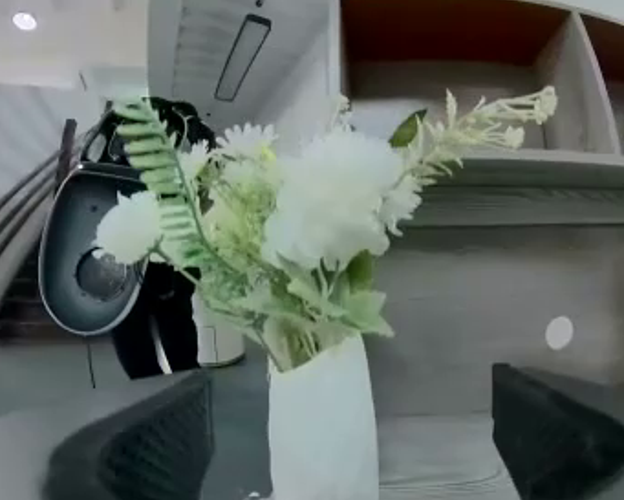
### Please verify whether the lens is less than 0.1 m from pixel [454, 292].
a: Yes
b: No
b

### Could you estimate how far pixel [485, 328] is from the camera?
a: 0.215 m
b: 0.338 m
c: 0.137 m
b

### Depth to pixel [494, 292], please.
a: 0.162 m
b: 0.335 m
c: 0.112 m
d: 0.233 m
b

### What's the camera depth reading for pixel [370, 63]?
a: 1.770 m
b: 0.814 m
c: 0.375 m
c

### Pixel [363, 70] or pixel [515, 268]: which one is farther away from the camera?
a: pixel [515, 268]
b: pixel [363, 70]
b

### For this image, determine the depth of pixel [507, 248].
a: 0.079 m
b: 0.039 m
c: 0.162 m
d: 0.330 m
d

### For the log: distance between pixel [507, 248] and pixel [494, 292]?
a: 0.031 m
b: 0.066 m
b

